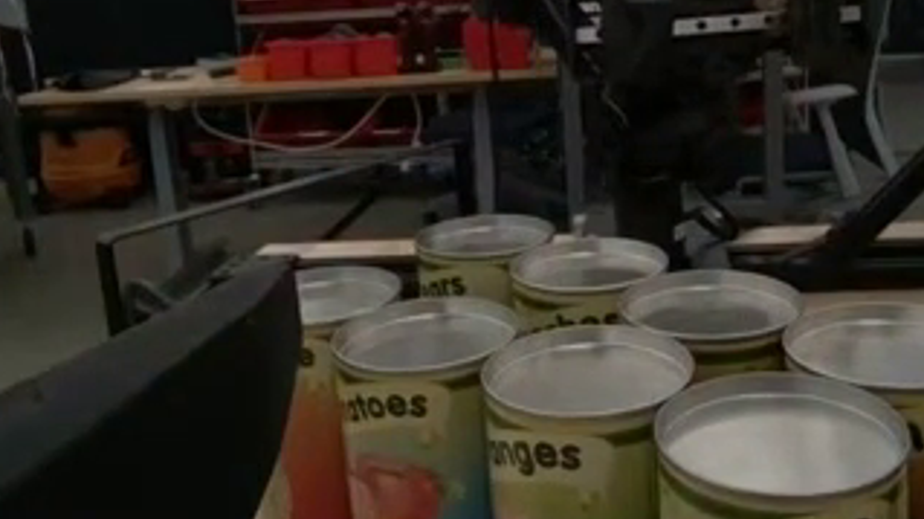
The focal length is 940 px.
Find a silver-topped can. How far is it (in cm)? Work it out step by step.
Position in the image: (722, 311)
Endpoints: (635, 324), (786, 324)
Apparent size = 786 - 635 = 151 px
True size ~ 5.1 cm
Depth = focal length * true size / apparent size = 940 * 5.1 / 151 = 31.7 cm
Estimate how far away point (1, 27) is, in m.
3.77
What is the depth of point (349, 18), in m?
3.63
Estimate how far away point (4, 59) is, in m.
3.77
